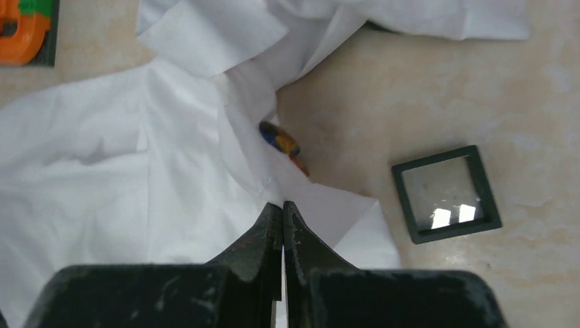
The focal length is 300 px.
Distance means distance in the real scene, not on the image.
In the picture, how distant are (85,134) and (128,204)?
0.12m

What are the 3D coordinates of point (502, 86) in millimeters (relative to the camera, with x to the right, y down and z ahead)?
(183, -69, 252)

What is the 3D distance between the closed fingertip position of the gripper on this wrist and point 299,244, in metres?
0.06

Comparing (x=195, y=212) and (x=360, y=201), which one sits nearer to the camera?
(x=360, y=201)

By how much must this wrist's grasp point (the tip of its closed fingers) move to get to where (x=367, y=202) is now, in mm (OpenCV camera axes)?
(70, 11, 105)

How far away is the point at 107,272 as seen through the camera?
3.3cm

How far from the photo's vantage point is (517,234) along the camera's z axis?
24.6 centimetres

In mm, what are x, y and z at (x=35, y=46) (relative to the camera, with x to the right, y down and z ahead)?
(-350, -165, 401)

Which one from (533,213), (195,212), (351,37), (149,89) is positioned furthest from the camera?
(149,89)

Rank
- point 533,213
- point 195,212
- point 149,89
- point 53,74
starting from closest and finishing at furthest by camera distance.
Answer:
point 533,213 → point 195,212 → point 149,89 → point 53,74

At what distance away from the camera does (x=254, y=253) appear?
0.08 m

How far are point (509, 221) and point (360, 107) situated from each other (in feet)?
0.53

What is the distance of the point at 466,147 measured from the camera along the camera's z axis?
0.24 meters

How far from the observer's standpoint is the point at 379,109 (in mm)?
282

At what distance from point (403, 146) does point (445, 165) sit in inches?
1.56

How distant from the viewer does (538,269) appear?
24.1cm

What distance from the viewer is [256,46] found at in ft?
0.77

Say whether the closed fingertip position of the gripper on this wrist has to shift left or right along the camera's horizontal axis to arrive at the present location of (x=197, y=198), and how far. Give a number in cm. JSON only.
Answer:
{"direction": "left", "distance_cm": 9.7}

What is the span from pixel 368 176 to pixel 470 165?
3.37 inches

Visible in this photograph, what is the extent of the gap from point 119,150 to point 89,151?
0.05 m

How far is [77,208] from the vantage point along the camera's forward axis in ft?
1.27

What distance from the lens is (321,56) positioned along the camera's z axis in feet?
0.91

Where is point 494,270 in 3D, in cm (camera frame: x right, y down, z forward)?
(17.5, 9.0, 25.0)

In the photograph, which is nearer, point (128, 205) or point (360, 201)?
point (360, 201)

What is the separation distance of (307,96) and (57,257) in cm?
39.7

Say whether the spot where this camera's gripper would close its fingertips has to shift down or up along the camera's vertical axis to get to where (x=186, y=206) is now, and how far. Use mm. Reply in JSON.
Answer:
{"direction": "down", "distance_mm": 24}

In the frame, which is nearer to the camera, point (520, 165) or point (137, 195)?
point (520, 165)
